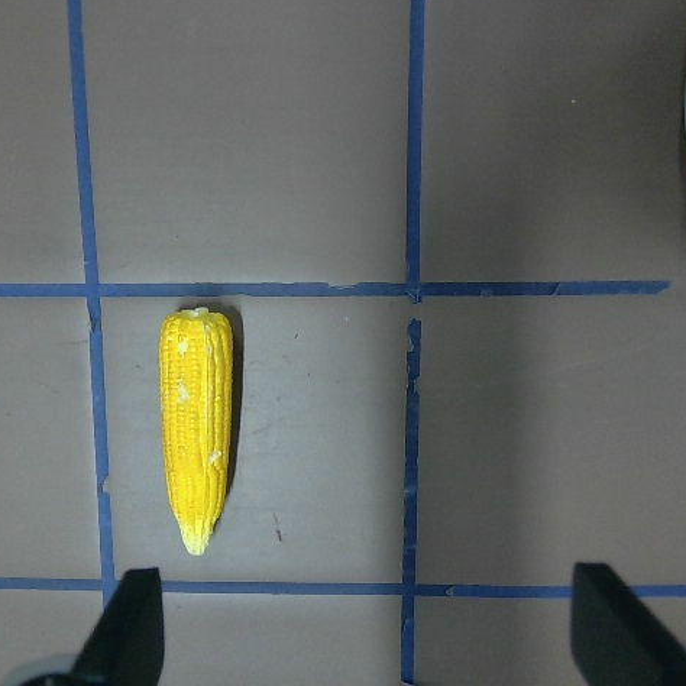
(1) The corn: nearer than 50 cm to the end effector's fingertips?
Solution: yes
